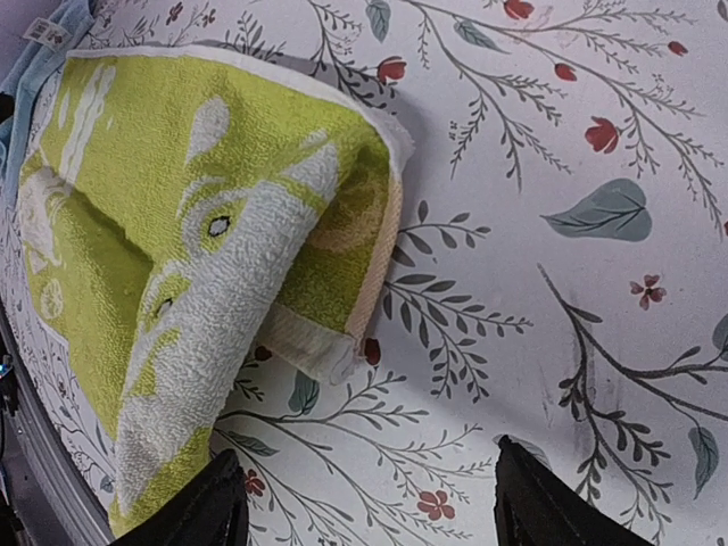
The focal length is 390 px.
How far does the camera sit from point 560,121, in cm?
Around 10.5 cm.
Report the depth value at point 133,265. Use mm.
That's 180 mm.
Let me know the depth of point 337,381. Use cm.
13.5 cm or so.
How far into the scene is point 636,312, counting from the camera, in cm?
Roughly 9.6 cm.
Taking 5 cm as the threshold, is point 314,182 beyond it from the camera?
Yes
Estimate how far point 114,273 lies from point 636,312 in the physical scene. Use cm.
That's roughly 22.5 cm.
